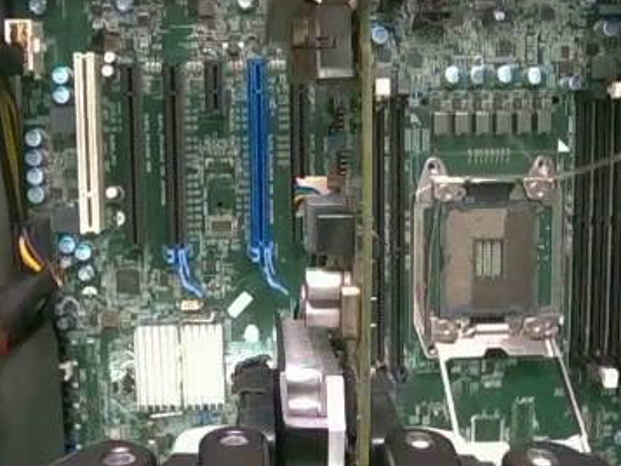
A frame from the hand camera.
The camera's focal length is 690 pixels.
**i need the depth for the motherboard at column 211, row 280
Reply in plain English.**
The motherboard at column 211, row 280 has a depth from the camera of 344 mm.

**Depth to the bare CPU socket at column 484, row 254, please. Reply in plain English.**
The z-distance from the camera to the bare CPU socket at column 484, row 254 is 354 mm.

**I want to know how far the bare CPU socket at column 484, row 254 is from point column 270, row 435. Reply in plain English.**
The distance separating the bare CPU socket at column 484, row 254 and point column 270, row 435 is roughly 252 mm.

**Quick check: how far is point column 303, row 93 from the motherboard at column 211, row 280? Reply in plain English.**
Point column 303, row 93 and the motherboard at column 211, row 280 are 104 mm apart.

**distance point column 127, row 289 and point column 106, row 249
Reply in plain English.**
distance from point column 127, row 289 to point column 106, row 249 is roughly 23 mm

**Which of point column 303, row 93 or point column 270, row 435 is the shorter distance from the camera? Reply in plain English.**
Of point column 303, row 93 and point column 270, row 435, the one in front from the camera's view is point column 270, row 435.

